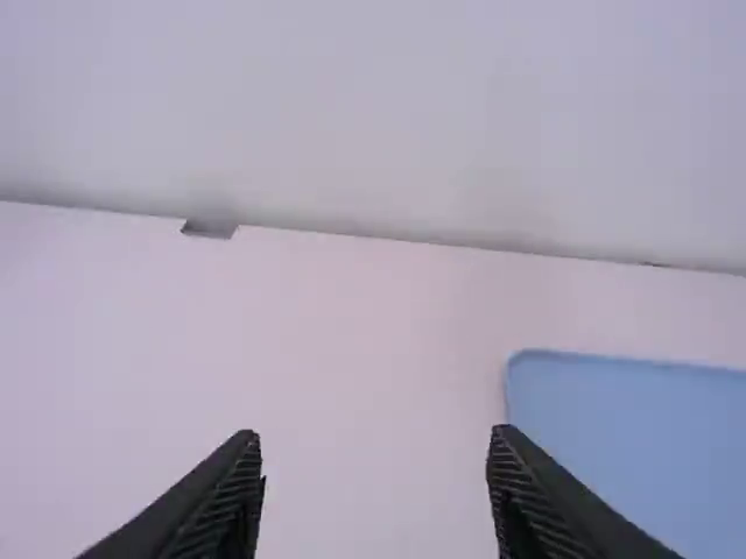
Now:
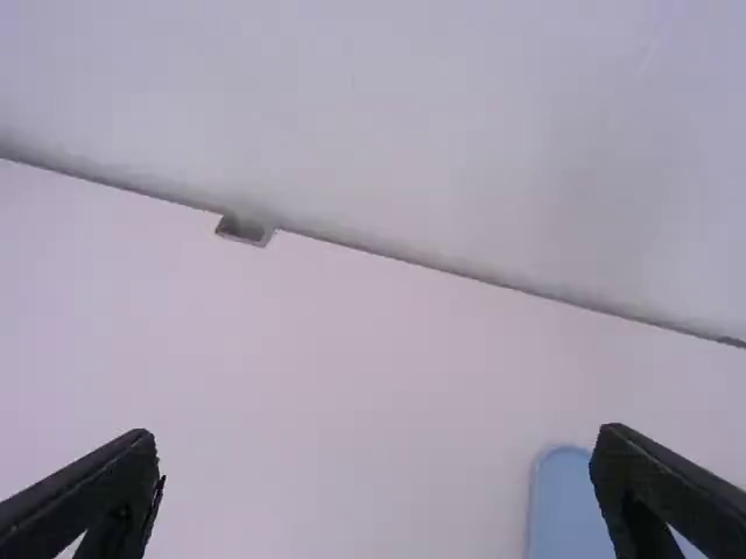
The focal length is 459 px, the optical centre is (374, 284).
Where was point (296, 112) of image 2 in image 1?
[249, 102]
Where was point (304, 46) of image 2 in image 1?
[251, 37]
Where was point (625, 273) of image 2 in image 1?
[551, 213]
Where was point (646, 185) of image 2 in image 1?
[546, 121]
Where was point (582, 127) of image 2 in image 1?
[485, 76]
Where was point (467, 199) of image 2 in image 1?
[406, 163]
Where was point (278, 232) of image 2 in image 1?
[240, 227]
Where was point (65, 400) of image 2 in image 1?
[43, 378]
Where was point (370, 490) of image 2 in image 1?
[357, 413]
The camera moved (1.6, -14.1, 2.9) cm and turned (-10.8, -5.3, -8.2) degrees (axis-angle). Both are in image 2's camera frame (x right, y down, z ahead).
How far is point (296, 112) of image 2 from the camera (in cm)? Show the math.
In image 1: (249, 102)
Lens distortion: small
Without the rotation = (249, 102) rotated by (10.8, 5.3, 8.2) degrees = (319, -18)
Parallax in y = -18 − 112 = -130 px
Pixels from centre = -18 − 284 = -302 px
Depth = (focal length × move down − pixels from centre × move ahead) ÷ parallax = (459 × (-14.1) − (-302) × 2.9) ÷ (-130) = (-6471.9 − (-875.8)) ÷ (-130) = -5596.1 ÷ (-130) = 43.0 cm
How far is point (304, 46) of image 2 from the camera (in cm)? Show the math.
In image 1: (251, 37)
Lens distortion: small
Without the rotation = (251, 37) rotated by (10.8, 5.3, 8.2) degrees = (329, -97)
Parallax in y = -97 − 46 = -143 px
Pixels from centre = -97 − 284 = -381 px
Depth = (focal length × move down − pixels from centre × move ahead) ÷ parallax = (459 × (-14.1) − (-381) × 2.9) ÷ (-143) = (-6471.9 − (-1104.9)) ÷ (-143) = -5367 ÷ (-143) = 37.5 cm
